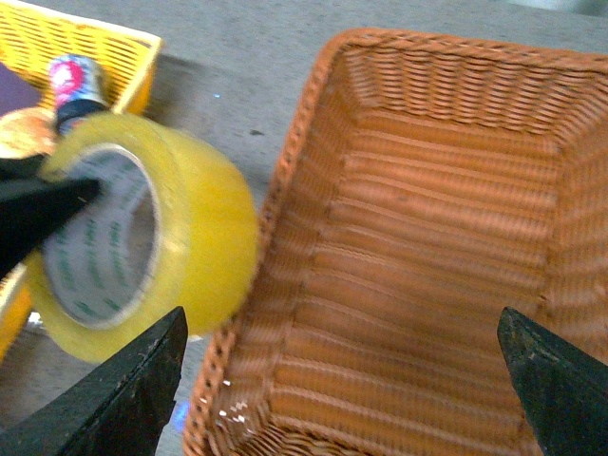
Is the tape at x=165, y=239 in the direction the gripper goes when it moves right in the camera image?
No
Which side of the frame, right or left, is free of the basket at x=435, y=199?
Left
